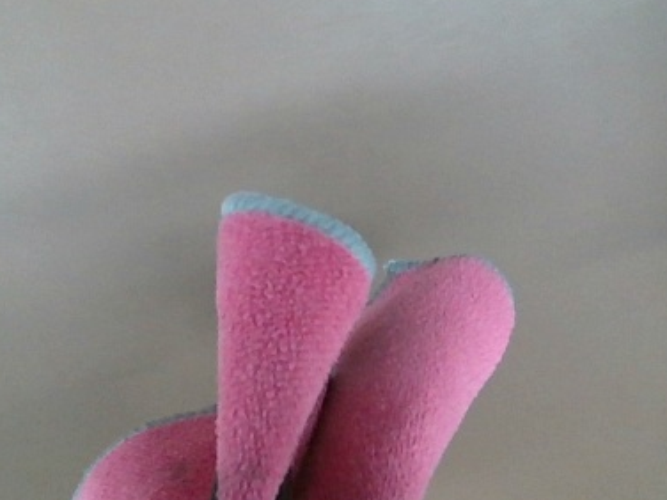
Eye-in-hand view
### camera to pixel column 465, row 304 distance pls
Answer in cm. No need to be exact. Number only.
24

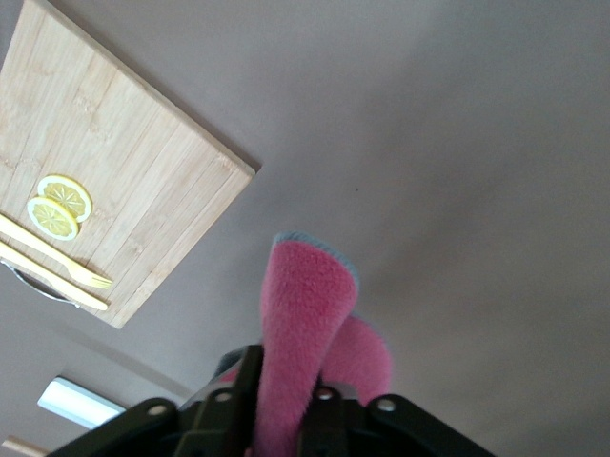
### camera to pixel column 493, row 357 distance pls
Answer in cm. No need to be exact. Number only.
49

